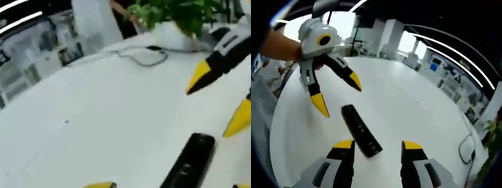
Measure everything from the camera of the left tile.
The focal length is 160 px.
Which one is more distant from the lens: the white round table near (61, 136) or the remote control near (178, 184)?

The white round table

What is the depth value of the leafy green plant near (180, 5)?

50.2 cm

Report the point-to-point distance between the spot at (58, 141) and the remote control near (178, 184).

27.2 cm

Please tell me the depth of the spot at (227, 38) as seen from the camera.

17.1 cm

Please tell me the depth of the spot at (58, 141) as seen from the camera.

33.6 cm

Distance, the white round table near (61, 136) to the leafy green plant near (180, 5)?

55.1 cm

